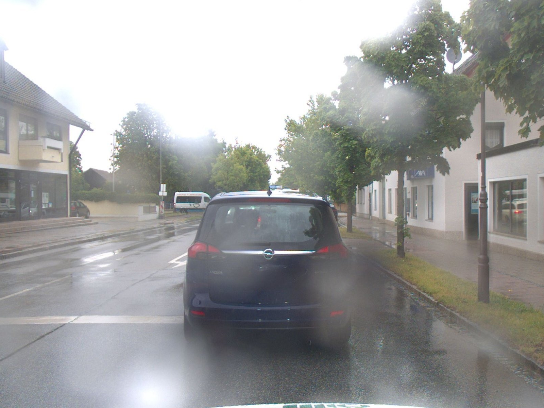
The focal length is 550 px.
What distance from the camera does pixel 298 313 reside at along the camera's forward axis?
5.28 metres

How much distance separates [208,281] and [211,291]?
13 centimetres

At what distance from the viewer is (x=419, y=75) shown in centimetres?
1236

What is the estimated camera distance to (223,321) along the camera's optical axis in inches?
205

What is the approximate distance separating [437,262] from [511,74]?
8.56 m

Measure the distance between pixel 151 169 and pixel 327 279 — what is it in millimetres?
51799

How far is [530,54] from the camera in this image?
494cm

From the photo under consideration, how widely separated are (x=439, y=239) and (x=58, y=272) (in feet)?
49.7

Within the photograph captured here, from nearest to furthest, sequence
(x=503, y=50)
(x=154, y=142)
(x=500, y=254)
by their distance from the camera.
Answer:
1. (x=503, y=50)
2. (x=500, y=254)
3. (x=154, y=142)

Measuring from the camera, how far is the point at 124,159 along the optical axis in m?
53.6

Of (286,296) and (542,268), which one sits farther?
(542,268)

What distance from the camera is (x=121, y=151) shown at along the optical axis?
5341 centimetres

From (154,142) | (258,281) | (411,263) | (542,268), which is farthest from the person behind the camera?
(154,142)

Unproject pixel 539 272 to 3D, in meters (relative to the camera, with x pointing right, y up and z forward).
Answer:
(5.73, -1.40, 11.51)

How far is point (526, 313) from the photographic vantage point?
7.08 metres

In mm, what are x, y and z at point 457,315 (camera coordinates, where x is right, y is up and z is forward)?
(2525, -1453, 7380)

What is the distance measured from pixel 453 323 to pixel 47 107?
3070cm

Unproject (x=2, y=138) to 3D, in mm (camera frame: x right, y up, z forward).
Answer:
(-13853, 3227, 28931)

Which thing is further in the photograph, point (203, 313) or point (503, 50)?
point (503, 50)

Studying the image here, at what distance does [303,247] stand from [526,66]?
2722 mm

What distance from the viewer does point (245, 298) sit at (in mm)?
5304

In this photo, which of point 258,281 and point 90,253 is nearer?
point 258,281

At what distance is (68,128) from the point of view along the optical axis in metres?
36.5
